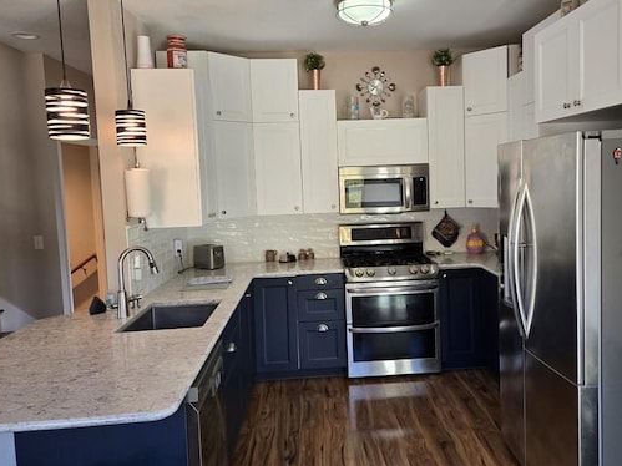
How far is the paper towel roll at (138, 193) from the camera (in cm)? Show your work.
Edge pixels: (136, 167), (138, 218)
Physical size ≈ 28.8 cm
Size in the image = √((138 - 136)² + (218 - 167)²) = 51 px
Focal length ≈ 470 px
Distance = focal length · physical size / size in the image = 470 · 28.8 / 51 = 265.4 cm
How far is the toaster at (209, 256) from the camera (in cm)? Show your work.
Edge pixels: (193, 256), (224, 256)
Physical size ≈ 26.1 cm
Size in the image = 224 - 193 = 31 px
Distance = focal length · physical size / size in the image = 470 · 26.1 / 31 = 395.7 cm
